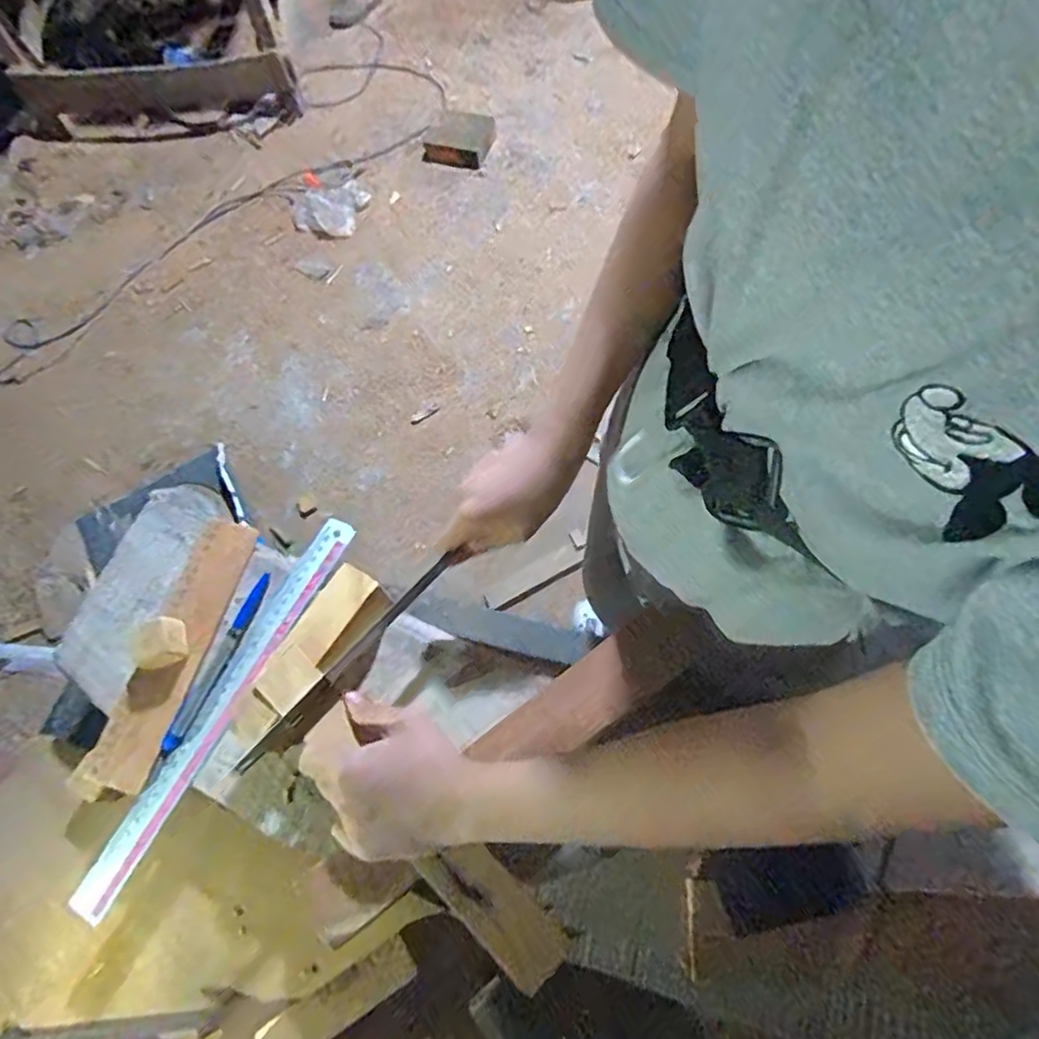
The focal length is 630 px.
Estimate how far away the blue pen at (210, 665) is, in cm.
48.7
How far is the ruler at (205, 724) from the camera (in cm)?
48.2
